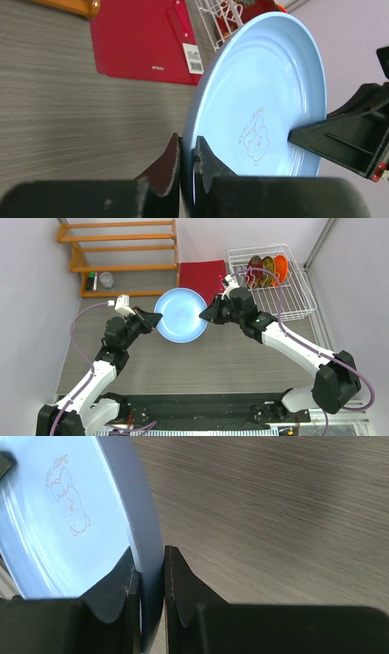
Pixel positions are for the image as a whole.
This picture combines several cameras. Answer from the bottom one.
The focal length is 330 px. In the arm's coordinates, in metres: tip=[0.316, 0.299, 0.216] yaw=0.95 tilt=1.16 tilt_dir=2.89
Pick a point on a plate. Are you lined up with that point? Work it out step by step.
Plate: at (51, 454)
Spot straight below the gripper: (293, 557)
Offset right in the picture ≈ -0.061 m
Offset up in the picture ≈ 0.054 m
Picture right, in the arm's axes = (cos(yaw), sin(yaw)) = (cos(0.95), sin(0.95)) = (0.582, 0.813)
Picture up, in the arm's axes = (-sin(yaw), cos(yaw)) = (-0.813, 0.582)
Move = offset right × picture right + offset up × picture up = -0.061 × (0.582, 0.813) + 0.054 × (-0.813, 0.582) = (-0.079, -0.018) m
Goal = tip + move = (0.316, 0.299) + (-0.079, -0.018) = (0.237, 0.281) m
Distance to move = √((-0.079)² + (-0.018)²) = 0.081 m
Lined up (within 0.02 m)? 0.081 ≥ 0.02, so no
